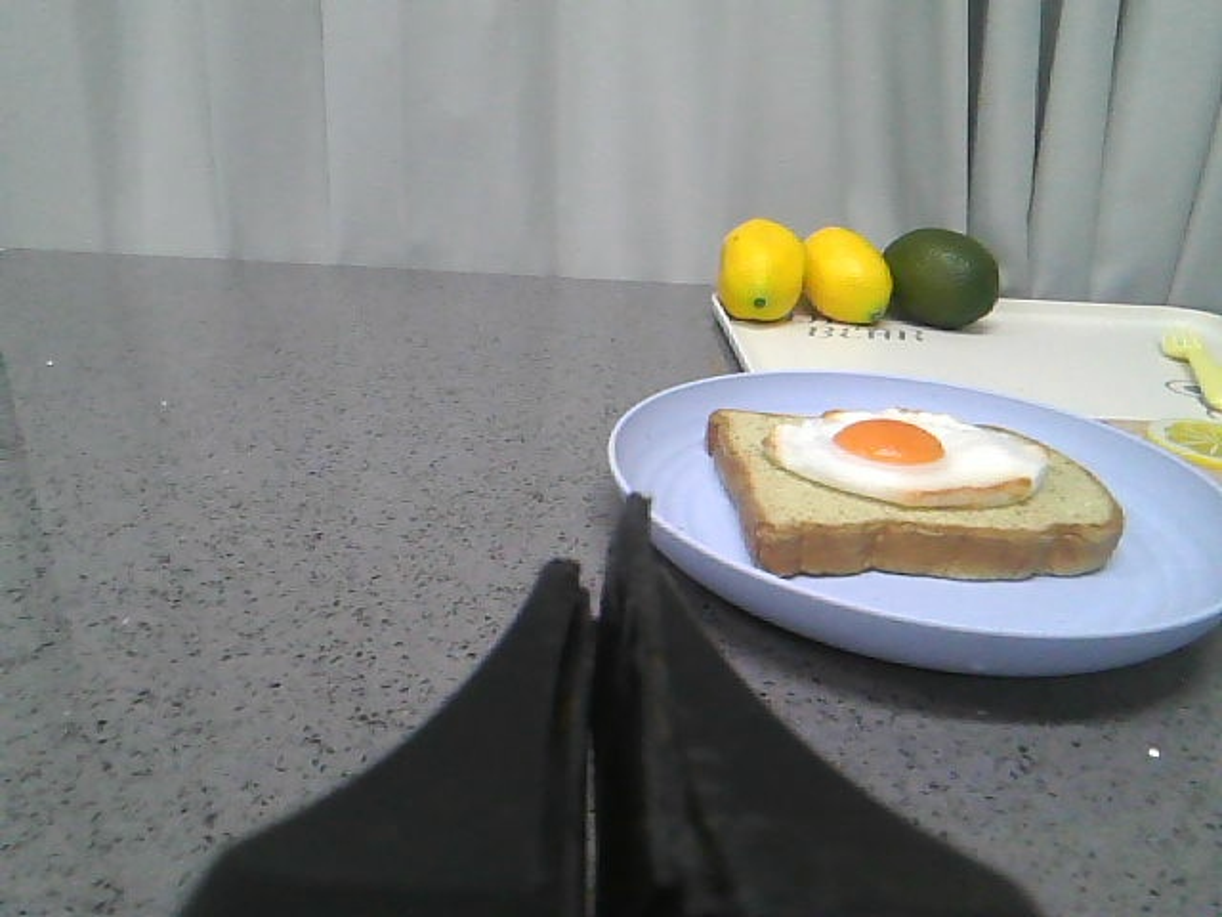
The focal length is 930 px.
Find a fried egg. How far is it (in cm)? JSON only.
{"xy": [902, 457], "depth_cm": 34.1}
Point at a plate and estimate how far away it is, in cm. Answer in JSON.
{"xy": [1127, 612], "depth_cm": 30.6}
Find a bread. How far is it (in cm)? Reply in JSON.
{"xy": [804, 526], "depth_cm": 31.3}
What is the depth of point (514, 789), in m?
0.068
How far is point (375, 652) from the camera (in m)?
0.275
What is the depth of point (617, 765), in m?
0.092
